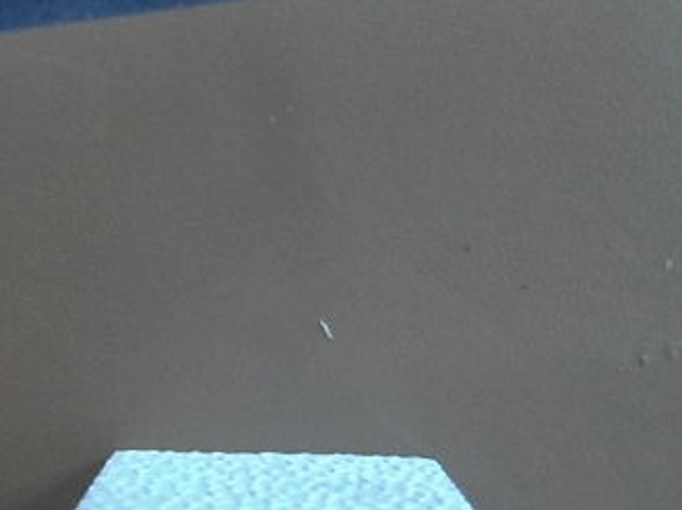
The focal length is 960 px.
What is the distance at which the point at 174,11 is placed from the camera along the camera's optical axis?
0.177 m

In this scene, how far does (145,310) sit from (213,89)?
44 millimetres

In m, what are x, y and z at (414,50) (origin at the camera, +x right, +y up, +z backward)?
(0.014, 0.038, -0.181)

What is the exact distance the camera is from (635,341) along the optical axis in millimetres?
186

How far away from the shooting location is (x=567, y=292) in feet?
0.605

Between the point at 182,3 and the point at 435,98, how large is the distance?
51mm

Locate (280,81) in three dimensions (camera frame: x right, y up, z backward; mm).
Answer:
(-11, 33, -179)

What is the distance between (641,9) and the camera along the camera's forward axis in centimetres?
18.4

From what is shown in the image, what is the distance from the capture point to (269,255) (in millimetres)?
180

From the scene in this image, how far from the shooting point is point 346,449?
0.182 metres

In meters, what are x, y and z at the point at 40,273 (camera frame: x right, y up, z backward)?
(-0.056, -0.004, -0.176)

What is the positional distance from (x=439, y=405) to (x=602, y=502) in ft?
0.113

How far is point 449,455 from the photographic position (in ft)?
0.602

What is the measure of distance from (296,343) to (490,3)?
0.242 feet

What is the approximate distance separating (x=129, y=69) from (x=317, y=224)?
4.6 centimetres

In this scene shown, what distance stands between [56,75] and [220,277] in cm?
4.9

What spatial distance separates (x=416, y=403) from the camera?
183 millimetres

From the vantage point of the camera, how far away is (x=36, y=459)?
17.7 centimetres
